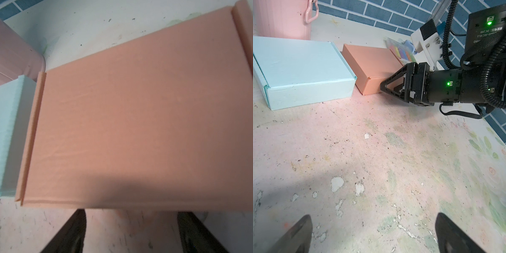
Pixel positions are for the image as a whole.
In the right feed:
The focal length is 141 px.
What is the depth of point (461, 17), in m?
0.615
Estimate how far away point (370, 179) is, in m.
0.236
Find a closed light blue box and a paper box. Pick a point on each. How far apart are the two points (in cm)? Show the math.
Closed light blue box: at (298, 66), depth ~ 23.1 cm
Paper box: at (373, 63), depth ~ 32.9 cm
Offset in the image plane ~ 13.2 cm
Depth offset = 32.9 - 23.1 = 9.8 cm
Distance = sqrt(offset in the image plane**2 + depth offset**2) = sqrt(13.2**2 + 9.8**2) = 16.4 cm
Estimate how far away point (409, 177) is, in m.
0.272
